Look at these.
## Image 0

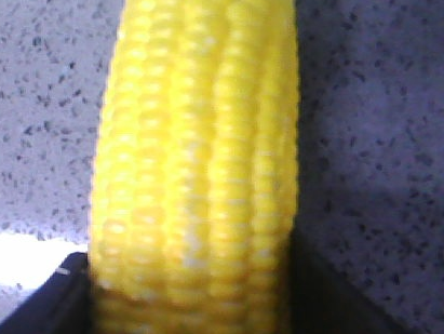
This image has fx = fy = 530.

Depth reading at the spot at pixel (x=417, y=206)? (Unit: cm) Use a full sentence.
Relative to the camera, the spot at pixel (x=417, y=206) sits at a depth of 14.3 cm.

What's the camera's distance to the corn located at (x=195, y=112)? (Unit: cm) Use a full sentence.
Looking through the camera, the corn located at (x=195, y=112) is about 10.2 cm away.

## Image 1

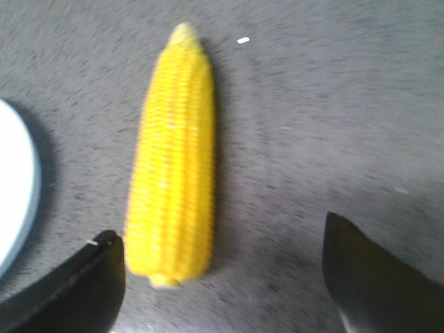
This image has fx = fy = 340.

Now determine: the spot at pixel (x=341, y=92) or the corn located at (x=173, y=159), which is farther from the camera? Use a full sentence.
Of the spot at pixel (x=341, y=92) and the corn located at (x=173, y=159), the more remote from the camera is the spot at pixel (x=341, y=92).

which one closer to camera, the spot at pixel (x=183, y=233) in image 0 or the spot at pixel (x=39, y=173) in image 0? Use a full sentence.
Comparing the spot at pixel (x=183, y=233) in image 0 with the spot at pixel (x=39, y=173) in image 0, the nearer to the camera is the spot at pixel (x=183, y=233) in image 0.

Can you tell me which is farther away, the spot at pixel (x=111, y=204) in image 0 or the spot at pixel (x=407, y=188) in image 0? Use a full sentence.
Given the spot at pixel (x=111, y=204) in image 0 and the spot at pixel (x=407, y=188) in image 0, the farther one from the lens is the spot at pixel (x=407, y=188) in image 0.

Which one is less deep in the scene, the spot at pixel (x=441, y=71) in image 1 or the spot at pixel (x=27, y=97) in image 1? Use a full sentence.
For the spot at pixel (x=441, y=71) in image 1 versus the spot at pixel (x=27, y=97) in image 1, closer to the camera is the spot at pixel (x=441, y=71) in image 1.

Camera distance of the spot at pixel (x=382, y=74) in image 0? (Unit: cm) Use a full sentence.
The spot at pixel (x=382, y=74) in image 0 is at a depth of 14.4 cm.

